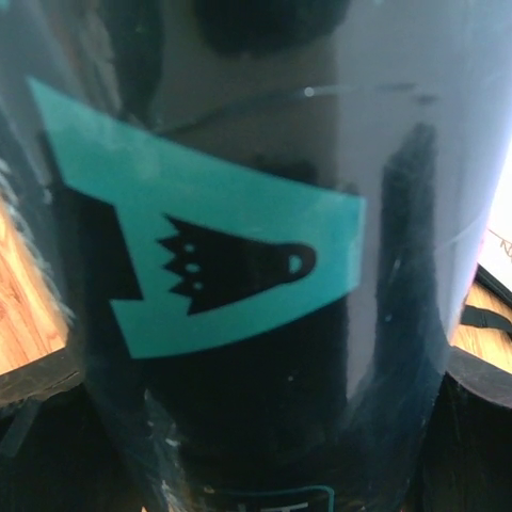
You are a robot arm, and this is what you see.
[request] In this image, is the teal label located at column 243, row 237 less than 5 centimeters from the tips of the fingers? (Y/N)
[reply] N
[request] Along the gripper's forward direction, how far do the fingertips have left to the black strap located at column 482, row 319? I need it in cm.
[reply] 14.3
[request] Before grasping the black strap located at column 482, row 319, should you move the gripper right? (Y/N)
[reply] Y
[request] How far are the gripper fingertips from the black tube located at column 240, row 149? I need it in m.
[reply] 0.110
